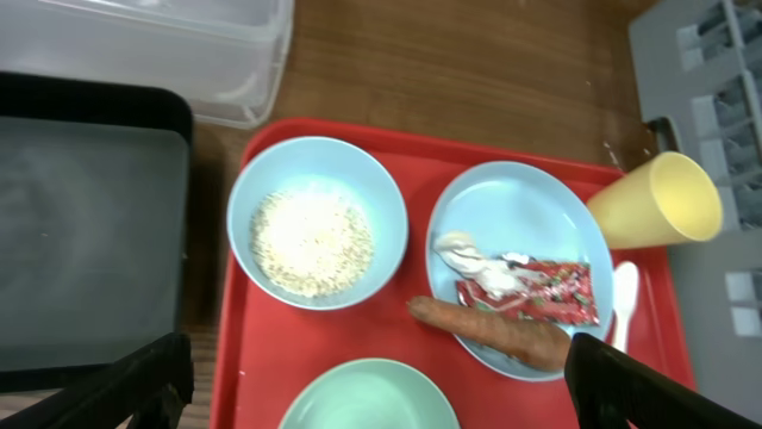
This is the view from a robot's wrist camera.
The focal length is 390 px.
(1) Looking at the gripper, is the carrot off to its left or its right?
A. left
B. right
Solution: B
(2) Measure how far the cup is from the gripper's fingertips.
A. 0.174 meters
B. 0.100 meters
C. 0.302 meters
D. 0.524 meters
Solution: C
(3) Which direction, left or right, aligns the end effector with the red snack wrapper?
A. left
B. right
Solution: B
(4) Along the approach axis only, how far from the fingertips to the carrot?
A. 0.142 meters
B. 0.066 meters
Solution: A
